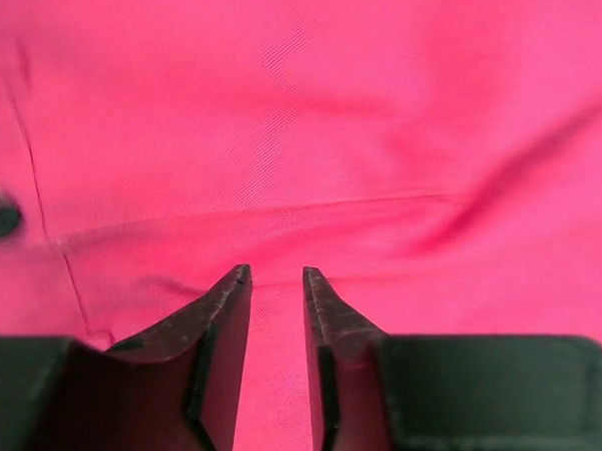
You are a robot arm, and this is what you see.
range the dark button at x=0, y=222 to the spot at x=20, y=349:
0.196 m.
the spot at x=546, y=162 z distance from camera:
0.237 m.
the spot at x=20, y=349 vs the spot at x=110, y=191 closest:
The spot at x=20, y=349.
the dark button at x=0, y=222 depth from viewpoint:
0.186 m.
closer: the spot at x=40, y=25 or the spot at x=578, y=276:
The spot at x=40, y=25.
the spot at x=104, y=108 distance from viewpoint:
0.186 m.
